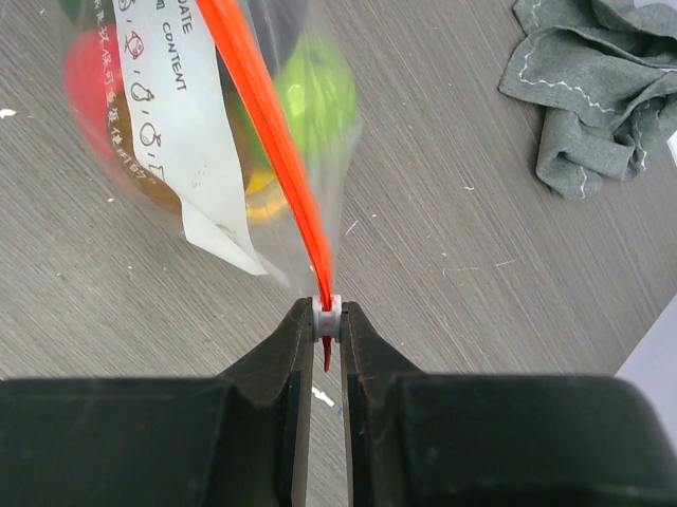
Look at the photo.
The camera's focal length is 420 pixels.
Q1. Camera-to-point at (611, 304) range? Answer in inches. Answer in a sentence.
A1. Its depth is about 20.3 inches.

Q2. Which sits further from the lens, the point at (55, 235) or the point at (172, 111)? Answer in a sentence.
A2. The point at (55, 235) sits farther back.

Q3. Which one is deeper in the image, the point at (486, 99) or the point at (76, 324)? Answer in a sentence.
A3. I think the point at (486, 99).

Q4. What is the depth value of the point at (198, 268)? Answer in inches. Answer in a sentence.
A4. The camera is 12.5 inches from the point at (198, 268).

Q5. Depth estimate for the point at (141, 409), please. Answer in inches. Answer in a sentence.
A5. I'd say 1.3 inches.

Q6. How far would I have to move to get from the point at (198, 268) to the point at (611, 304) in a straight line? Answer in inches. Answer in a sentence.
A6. It comes to 19.6 inches.

